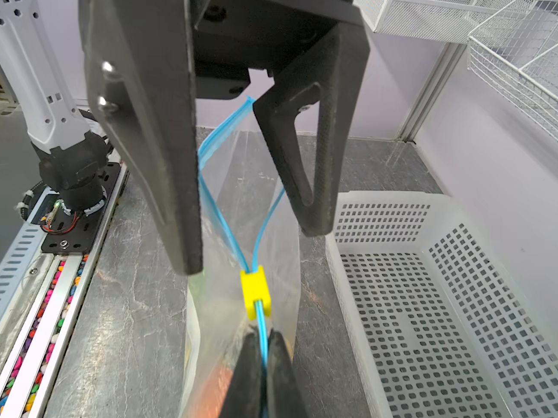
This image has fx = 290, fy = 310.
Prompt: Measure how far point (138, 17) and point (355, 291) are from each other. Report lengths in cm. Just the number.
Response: 48.2

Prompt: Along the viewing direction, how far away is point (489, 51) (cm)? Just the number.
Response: 42.9

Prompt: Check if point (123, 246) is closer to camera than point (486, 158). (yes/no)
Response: Yes

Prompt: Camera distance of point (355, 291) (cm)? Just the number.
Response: 49.1

